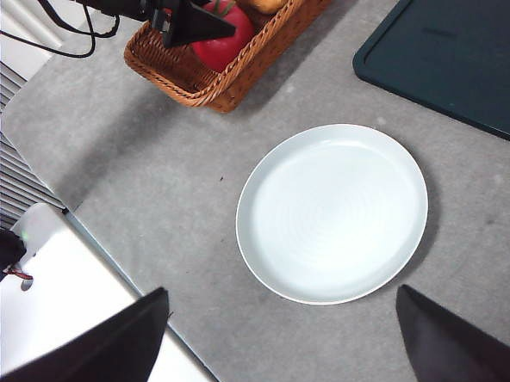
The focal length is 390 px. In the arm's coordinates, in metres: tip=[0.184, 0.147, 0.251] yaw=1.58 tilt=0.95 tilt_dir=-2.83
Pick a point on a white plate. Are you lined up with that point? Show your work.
White plate: at (332, 215)
Where the gripper would land if it went straight down: (391, 376)
Error right in the image ≈ -0.037 m
Error up in the image ≈ 0.144 m
Image right, in the arm's axes = (cos(yaw), sin(yaw)) = (cos(1.58), sin(1.58)) = (-0.009, 1.000)
Image up, in the arm's axes = (-sin(yaw), cos(yaw)) = (-1.000, -0.009)
Move = error right * image right + error up * image up = -0.037 * (-0.009, 1.000) + 0.144 * (-1.000, -0.009) = (-0.144, -0.038) m
New position = tip + move = (0.184, 0.147) + (-0.144, -0.038) = (0.040, 0.109) m
Distance to move = sqrt((-0.144)^2 + (-0.038)^2) = 0.149 m
Lined up (within 0.02 m)? 0.149 >= 0.02, so no
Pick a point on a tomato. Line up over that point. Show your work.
Tomato: at (219, 48)
Where the gripper would land if it went straight down: (391, 376)
Error right in the image ≈ -0.146 m
Error up in the image ≈ 0.358 m
Image right, in the arm's axes = (cos(yaw), sin(yaw)) = (cos(1.58), sin(1.58)) = (-0.009, 1.000)
Image up, in the arm's axes = (-sin(yaw), cos(yaw)) = (-1.000, -0.009)
Move = error right * image right + error up * image up = -0.146 * (-0.009, 1.000) + 0.358 * (-1.000, -0.009) = (-0.357, -0.149) m
New position = tip + move = (0.184, 0.147) + (-0.357, -0.149) = (-0.173, -0.002) m
Distance to move = sqrt((-0.357)^2 + (-0.149)^2) = 0.387 m
Lined up before the move (within 0.02 m)? 0.387 >= 0.02, so no
